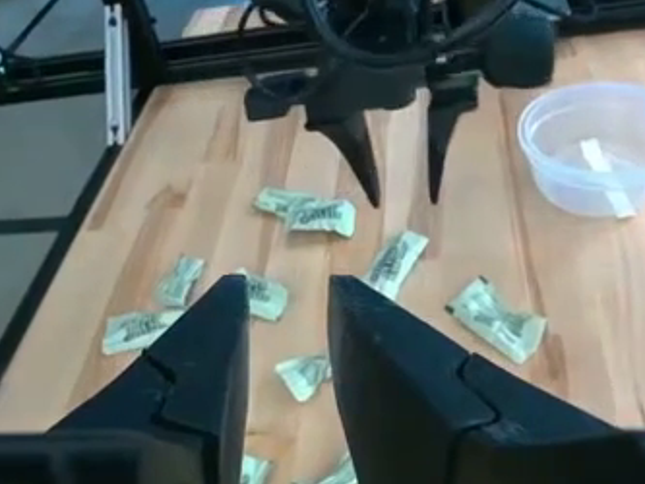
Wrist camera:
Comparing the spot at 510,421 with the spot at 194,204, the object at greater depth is the spot at 194,204.
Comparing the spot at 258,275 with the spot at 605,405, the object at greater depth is the spot at 258,275.
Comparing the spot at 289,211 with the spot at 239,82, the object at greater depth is the spot at 239,82.
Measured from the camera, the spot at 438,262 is 462 millimeters away.
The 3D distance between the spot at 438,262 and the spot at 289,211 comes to 128 millimeters.
